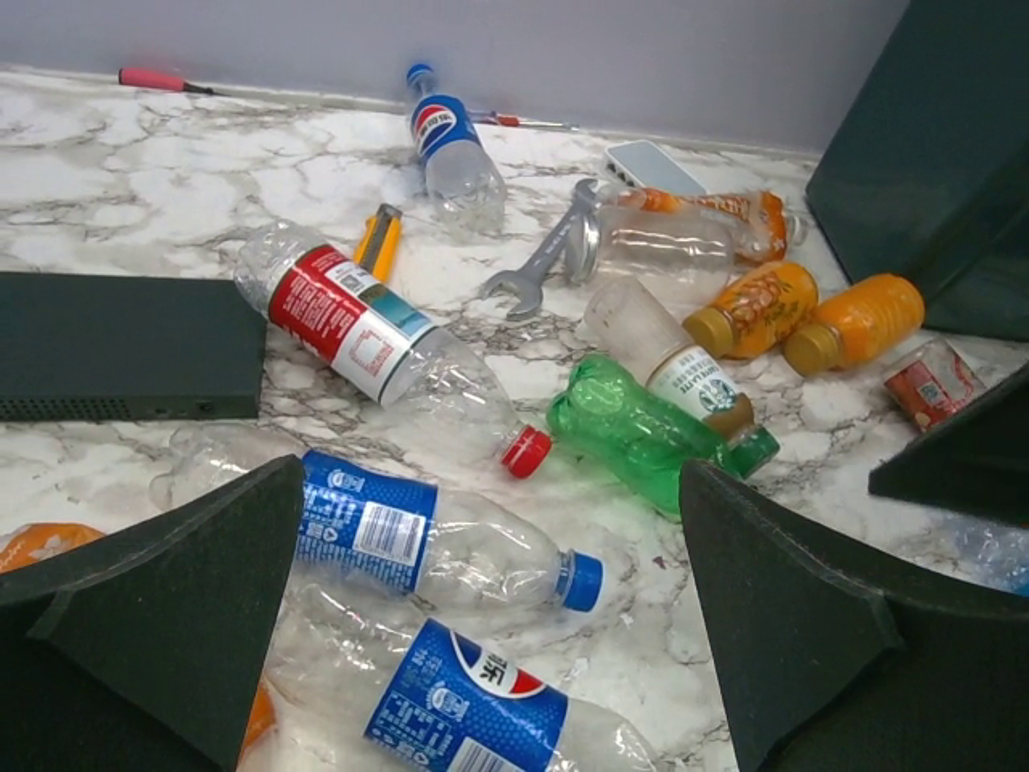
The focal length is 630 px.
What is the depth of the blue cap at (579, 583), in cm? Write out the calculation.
Physical size ≈ 2.9 cm
Endpoints: (575, 610), (585, 555)
Apparent size = √((585 - 575)² + (610 - 555)²) = 56 px
Depth = focal length · physical size / apparent size = 630 · 2.9 / 56 = 32.6 cm
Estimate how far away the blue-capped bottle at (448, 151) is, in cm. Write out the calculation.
Physical size ≈ 5.3 cm
Endpoints: (423, 163), (478, 138)
Apparent size = √((478 - 423)² + (163 - 138)²) = 60 px
Depth = focal length · physical size / apparent size = 630 · 5.3 / 60 = 55.6 cm
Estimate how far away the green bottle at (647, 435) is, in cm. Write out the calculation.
Physical size ≈ 5.7 cm
Endpoints: (618, 477), (670, 403)
Apparent size = √((670 - 618)² + (477 - 403)²) = 90 px
Depth = focal length · physical size / apparent size = 630 · 5.7 / 90 = 39.9 cm
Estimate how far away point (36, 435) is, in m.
0.36
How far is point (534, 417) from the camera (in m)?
0.45
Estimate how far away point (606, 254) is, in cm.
50.1
